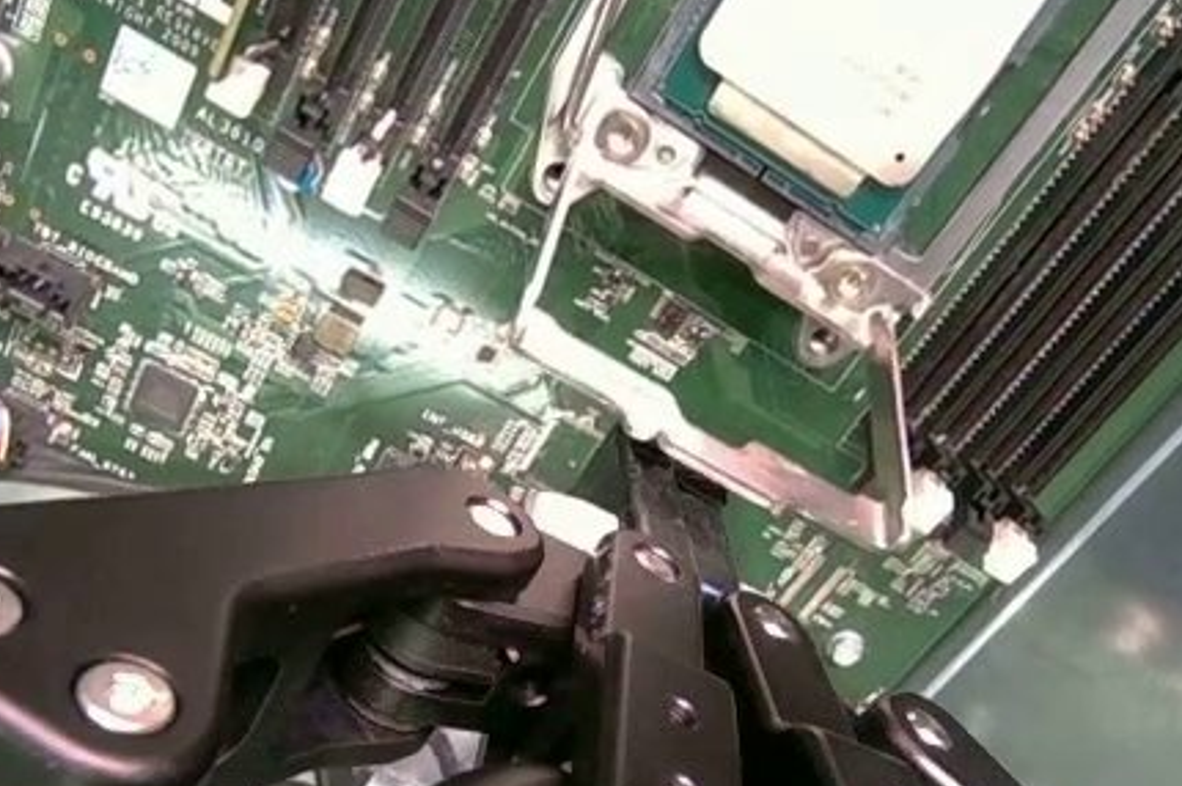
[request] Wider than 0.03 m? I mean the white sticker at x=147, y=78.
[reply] no
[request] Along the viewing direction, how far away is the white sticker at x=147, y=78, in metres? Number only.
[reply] 0.178
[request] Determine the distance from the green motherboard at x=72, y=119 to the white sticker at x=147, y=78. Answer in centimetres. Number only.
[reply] 1.5
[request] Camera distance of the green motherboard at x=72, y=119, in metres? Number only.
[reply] 0.182
